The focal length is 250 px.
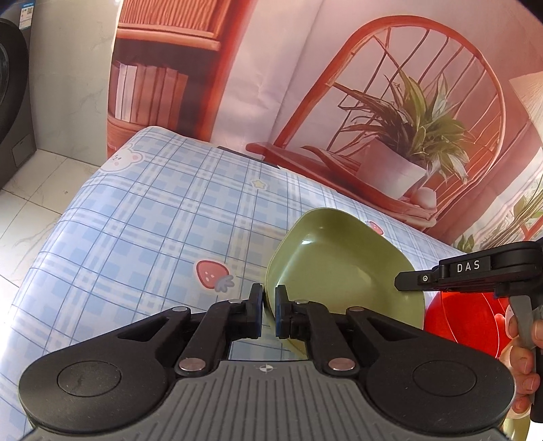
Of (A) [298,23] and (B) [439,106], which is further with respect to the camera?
(B) [439,106]

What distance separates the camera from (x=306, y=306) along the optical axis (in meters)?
0.10

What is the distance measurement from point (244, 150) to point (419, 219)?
41.2 cm

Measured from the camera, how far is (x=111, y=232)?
0.574 ft

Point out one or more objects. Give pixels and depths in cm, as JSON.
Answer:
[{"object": "green squarish plate", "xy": [343, 268], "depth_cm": 21.4}, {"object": "blue checked tablecloth", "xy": [146, 221], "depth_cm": 19.6}]

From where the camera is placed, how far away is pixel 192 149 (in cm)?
28.9

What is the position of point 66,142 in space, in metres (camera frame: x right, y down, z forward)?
(-0.838, -0.362, 0.772)

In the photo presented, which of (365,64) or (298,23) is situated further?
(365,64)

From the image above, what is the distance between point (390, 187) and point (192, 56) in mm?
405

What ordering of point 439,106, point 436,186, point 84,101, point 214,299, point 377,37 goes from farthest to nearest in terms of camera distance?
1. point 84,101
2. point 436,186
3. point 439,106
4. point 377,37
5. point 214,299

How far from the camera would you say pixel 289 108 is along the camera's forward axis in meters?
0.36

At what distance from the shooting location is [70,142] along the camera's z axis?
0.77 meters

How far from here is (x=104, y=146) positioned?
79.2 cm

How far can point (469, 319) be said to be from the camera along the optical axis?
0.22 meters

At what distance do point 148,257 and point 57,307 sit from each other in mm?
81

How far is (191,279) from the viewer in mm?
178

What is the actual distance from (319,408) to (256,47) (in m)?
0.38

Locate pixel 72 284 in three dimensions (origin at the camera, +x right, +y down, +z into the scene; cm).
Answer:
(-13.4, 3.9, 13.6)
